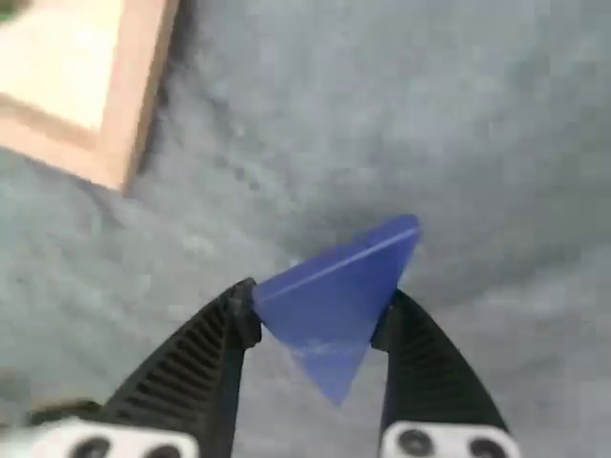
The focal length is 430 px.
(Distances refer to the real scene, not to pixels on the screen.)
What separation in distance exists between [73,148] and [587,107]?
137 mm

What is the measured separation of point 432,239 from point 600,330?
0.07 meters

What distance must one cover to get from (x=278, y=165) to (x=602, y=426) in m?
0.17

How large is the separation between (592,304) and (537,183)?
5.2 centimetres

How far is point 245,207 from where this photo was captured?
134mm

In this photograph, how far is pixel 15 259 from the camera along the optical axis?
0.15 metres

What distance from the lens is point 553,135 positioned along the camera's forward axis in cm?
11.7

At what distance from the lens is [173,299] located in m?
0.15

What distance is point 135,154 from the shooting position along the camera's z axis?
12.3 centimetres

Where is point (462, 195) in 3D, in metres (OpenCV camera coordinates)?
(0.047, -0.008, 0.127)

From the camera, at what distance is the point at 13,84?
11.6cm

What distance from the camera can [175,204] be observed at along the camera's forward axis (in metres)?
0.14

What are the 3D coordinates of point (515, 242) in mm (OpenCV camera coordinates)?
(66, 6, 134)

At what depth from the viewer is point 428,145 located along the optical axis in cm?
12.1

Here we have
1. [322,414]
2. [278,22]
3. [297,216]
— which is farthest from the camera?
[322,414]

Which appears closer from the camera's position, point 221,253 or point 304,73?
point 304,73

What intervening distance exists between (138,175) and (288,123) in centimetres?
4.8

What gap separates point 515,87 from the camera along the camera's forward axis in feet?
0.37

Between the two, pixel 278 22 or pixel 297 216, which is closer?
pixel 278 22

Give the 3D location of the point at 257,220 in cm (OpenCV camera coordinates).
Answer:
(-1.4, -0.1, 13.6)

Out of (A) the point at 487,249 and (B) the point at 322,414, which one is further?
(B) the point at 322,414

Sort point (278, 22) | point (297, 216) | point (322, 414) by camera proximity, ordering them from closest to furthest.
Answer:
point (278, 22) → point (297, 216) → point (322, 414)

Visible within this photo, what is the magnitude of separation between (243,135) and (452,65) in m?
0.06
